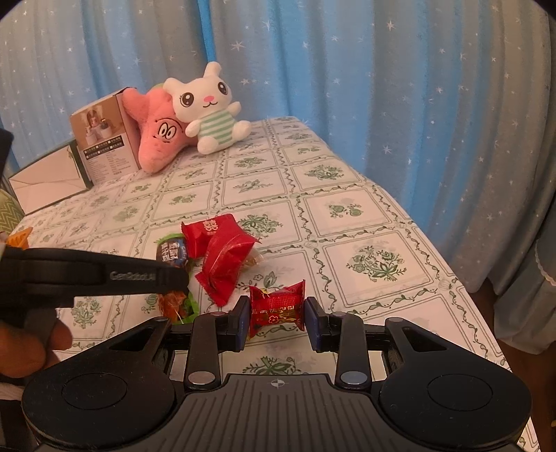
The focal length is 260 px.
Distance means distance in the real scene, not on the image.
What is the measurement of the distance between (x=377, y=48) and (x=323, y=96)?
8.59 inches

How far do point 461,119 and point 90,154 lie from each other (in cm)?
103.6

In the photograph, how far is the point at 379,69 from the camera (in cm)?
55.3

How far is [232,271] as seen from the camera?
216 mm

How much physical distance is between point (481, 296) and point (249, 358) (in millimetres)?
1257

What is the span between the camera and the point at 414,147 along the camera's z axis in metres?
0.657

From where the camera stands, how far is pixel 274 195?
32.6 centimetres

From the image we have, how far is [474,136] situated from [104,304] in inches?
40.09

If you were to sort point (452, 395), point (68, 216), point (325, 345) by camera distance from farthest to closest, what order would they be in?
point (68, 216) > point (325, 345) > point (452, 395)

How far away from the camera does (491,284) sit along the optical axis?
942 mm

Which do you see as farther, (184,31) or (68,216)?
(184,31)

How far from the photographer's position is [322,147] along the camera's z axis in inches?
16.66

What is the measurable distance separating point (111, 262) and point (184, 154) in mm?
471

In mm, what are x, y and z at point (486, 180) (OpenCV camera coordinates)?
(744, -214, 680)

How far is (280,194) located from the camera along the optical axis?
0.328 metres

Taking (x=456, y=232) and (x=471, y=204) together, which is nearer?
(x=471, y=204)

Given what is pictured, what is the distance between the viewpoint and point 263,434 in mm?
40

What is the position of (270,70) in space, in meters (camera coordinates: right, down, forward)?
(-0.016, -0.433, 0.560)

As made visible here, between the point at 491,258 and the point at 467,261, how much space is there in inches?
4.52

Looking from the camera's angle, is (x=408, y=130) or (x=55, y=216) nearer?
(x=55, y=216)

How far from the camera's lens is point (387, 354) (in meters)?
0.078

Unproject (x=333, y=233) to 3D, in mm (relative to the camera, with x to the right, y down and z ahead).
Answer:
(58, -7, 262)

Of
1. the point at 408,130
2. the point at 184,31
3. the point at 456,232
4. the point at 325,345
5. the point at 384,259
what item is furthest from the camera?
the point at 456,232
